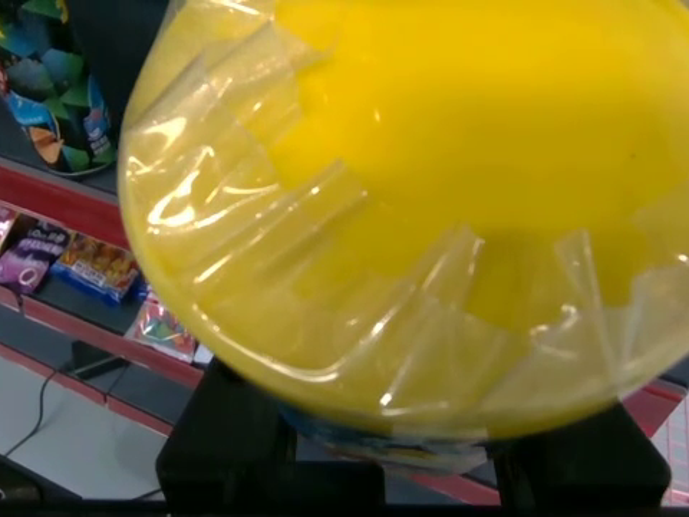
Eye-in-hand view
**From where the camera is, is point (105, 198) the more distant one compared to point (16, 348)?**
No

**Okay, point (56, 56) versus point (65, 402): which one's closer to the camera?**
Point (56, 56)

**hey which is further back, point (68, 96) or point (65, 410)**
Point (65, 410)

